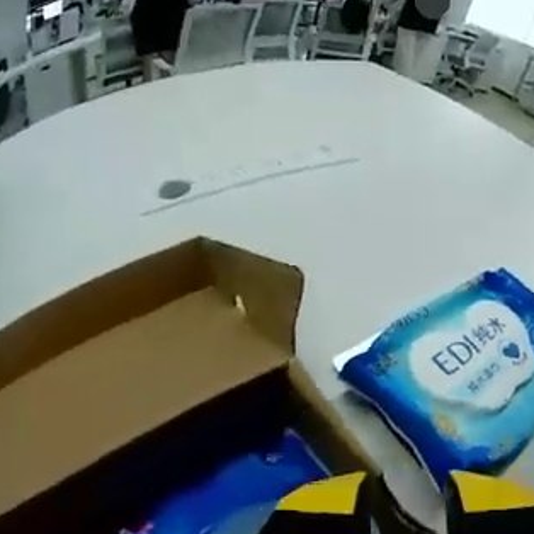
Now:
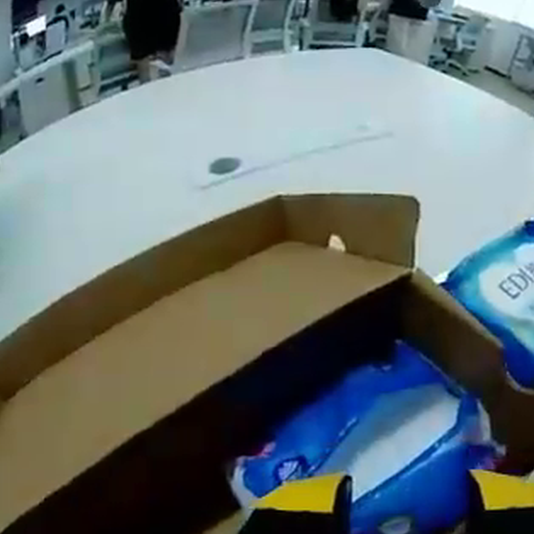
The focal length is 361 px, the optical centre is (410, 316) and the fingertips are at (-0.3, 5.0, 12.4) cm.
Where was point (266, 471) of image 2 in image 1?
out of view
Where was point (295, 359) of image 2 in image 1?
[182, 437]
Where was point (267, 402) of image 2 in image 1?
[155, 476]
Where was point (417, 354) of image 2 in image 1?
[304, 448]
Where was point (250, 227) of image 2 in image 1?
[171, 270]
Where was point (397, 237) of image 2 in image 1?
[282, 315]
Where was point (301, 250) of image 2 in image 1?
[212, 306]
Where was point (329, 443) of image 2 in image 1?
out of view
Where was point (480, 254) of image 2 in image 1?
[416, 316]
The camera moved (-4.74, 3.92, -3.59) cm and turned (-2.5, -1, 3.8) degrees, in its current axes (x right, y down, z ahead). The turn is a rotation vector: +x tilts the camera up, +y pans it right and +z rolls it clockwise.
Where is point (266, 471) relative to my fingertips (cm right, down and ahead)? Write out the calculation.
Match in image 1: out of view, so can't triangulate
Depth by eye ≈ 14.2 cm
Right of the camera ≈ -6.5 cm
Down from the camera ≈ 7.0 cm
Offset = (right, down, depth) - fingertips = (-6.5, 7.0, 14.2) - (-0.3, 5.0, 12.4) = (-6.2, 2.0, 1.8) cm
Between the fingers? no
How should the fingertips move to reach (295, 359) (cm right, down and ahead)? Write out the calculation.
Match in image 1: (182, 437)
Lens distortion: too large to triangulate
Depth by eye ≈ 15.5 cm
Right of the camera ≈ -5.2 cm
Down from the camera ≈ 2.0 cm
Offset = (right, down, depth) - fingertips = (-5.2, 2.0, 15.5) - (-0.3, 5.0, 12.4) = (-4.9, -3.0, 3.1) cm
Between the fingers? no
